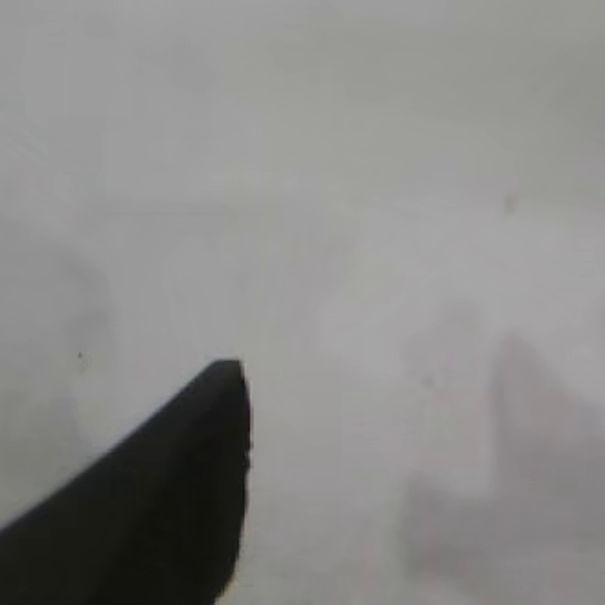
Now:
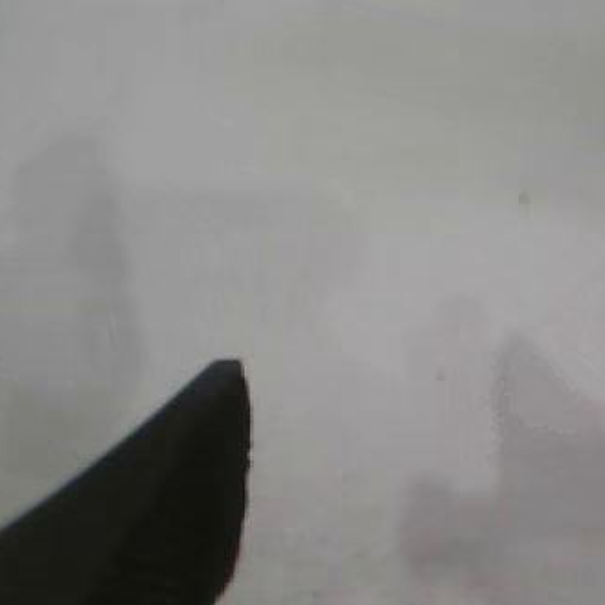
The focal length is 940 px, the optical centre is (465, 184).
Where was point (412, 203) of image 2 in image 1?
[401, 207]
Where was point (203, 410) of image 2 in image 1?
on the gripper
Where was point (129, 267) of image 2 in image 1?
[114, 275]
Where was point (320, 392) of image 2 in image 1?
[311, 398]
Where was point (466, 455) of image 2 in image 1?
[458, 459]
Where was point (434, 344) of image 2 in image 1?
[425, 348]
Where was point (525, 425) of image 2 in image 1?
[517, 428]
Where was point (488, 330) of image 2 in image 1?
[479, 333]
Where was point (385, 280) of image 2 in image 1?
[374, 285]
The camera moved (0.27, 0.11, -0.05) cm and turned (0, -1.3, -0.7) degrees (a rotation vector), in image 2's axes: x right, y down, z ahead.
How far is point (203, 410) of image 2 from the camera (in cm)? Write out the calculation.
Match in image 1: it moves with the camera, so can't triangulate
Estimated depth ~ 10.4 cm
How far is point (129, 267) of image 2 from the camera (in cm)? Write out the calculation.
Match in image 1: (114, 275)
Lens distortion: small
With the camera's turn undone = (114, 275) rotated by (0, 1.3, 0.7) degrees = (137, 270)
Disparity in x = 137 - 129 = 8 px, too small to triangulate
Estimated depth ~ 29.2 cm
